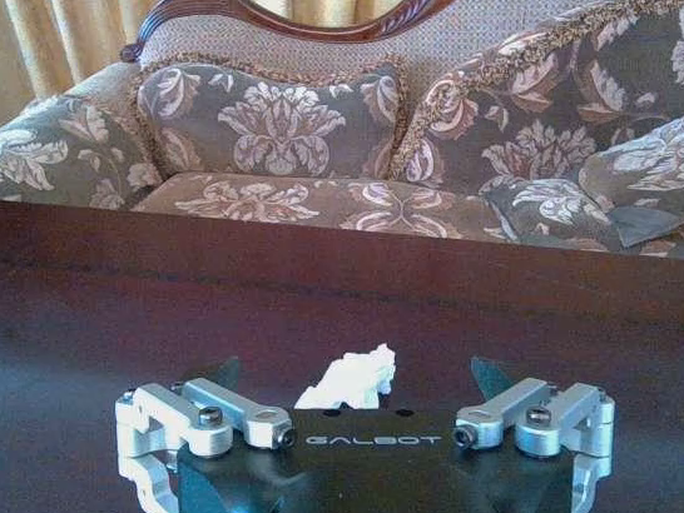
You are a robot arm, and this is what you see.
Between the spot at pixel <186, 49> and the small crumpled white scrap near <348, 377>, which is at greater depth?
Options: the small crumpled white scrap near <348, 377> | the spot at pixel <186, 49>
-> the spot at pixel <186, 49>
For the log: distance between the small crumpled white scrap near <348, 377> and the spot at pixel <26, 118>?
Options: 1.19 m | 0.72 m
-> 1.19 m
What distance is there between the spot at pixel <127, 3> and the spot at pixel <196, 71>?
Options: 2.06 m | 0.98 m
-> 0.98 m
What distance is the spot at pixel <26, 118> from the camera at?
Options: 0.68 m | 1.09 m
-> 1.09 m
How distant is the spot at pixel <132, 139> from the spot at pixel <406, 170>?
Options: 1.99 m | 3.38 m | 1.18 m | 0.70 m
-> 0.70 m
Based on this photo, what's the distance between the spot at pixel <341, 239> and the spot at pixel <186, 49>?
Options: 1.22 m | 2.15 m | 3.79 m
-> 1.22 m
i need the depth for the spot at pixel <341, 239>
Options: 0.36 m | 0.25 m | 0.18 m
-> 0.36 m
